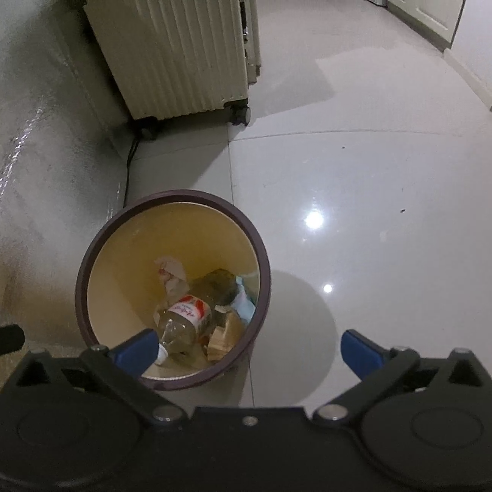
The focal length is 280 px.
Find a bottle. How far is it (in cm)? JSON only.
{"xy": [186, 321], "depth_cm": 41.5}
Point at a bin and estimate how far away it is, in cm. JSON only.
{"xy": [196, 228], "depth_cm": 40.3}
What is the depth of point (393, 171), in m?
0.657
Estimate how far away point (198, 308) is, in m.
0.439
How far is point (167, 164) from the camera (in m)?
0.716
